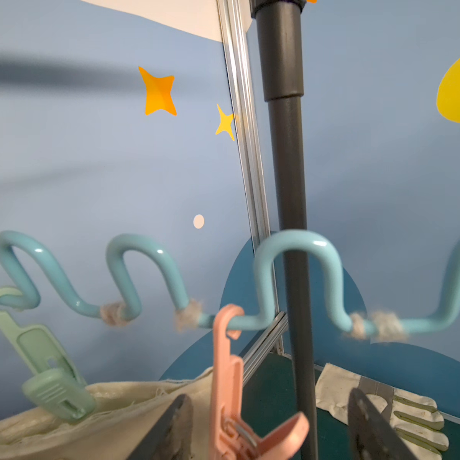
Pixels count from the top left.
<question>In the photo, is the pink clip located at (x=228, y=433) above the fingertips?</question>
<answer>no</answer>
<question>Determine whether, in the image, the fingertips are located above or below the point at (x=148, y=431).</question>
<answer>above</answer>
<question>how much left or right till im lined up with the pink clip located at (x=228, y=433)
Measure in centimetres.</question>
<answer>left 1.3</answer>
